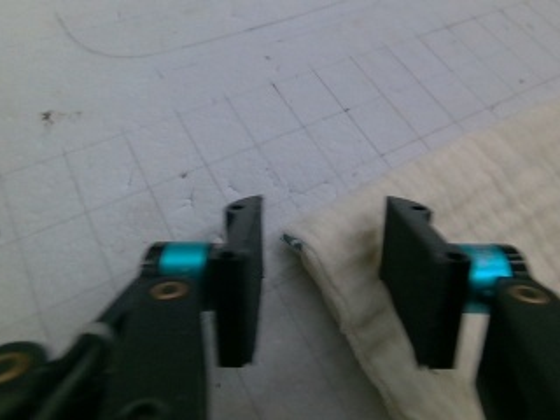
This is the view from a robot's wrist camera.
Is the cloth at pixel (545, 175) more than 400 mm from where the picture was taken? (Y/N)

N

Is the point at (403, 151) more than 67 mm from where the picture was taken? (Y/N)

Y

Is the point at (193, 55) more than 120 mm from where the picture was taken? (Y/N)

Y

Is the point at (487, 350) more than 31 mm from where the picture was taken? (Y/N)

Y

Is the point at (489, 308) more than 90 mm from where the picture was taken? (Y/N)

N

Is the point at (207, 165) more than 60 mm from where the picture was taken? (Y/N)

Y

